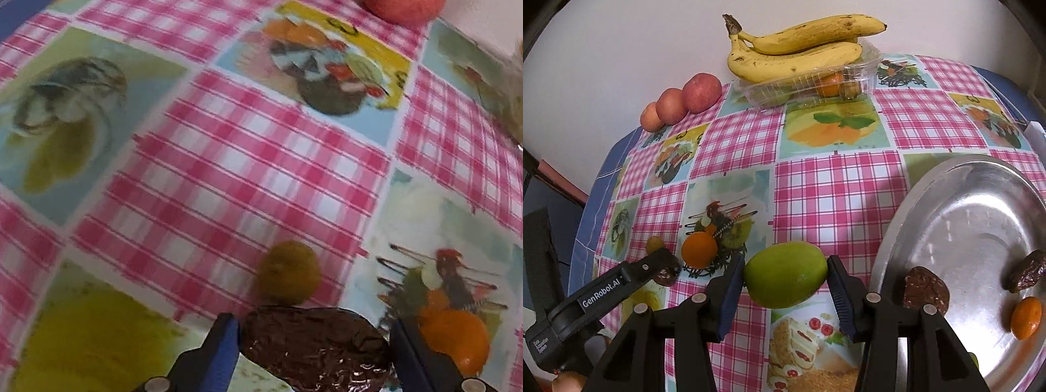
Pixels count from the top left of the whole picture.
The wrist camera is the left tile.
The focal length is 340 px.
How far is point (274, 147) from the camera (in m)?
0.171
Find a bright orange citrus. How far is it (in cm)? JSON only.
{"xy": [456, 335], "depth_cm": 13.2}
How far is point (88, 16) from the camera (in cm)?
16.7
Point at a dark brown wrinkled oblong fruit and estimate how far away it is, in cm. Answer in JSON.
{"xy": [317, 355], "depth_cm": 10.4}
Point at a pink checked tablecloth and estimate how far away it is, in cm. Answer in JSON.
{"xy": [205, 174], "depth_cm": 15.5}
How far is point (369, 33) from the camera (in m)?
0.246
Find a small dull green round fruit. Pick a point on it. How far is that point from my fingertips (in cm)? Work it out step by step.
Where the fingertips would meet: pixel (310, 318), depth: about 13.1 cm
Small dull green round fruit: pixel (289, 271), depth: about 12.9 cm
Ahead = object depth - fingertip depth = 12.9 - 13.1 = -0.2 cm
Right of the fingertips: about -0.8 cm
Down from the fingertips: about -1.9 cm
Distance = sqrt(ahead^2 + right^2 + down^2) = sqrt((-0.2)^2 + (-0.8)^2 + (-1.9)^2) = 2.1 cm
